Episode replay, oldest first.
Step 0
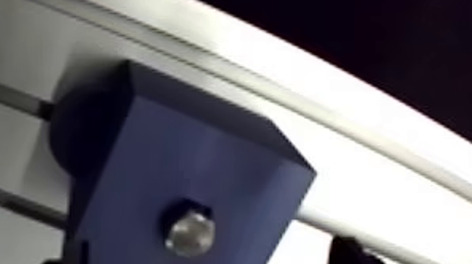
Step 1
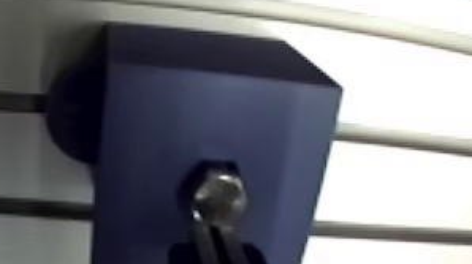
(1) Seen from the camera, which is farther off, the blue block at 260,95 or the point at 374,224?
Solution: the point at 374,224
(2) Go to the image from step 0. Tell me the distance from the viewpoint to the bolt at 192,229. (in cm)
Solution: 21.8 cm
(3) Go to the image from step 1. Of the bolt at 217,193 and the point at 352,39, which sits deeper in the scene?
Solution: the point at 352,39
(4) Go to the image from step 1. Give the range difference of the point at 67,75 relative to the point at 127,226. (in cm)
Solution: 4.5 cm
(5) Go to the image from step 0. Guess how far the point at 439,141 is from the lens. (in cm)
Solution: 31.4 cm
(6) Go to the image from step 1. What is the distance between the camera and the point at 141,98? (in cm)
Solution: 18.1 cm
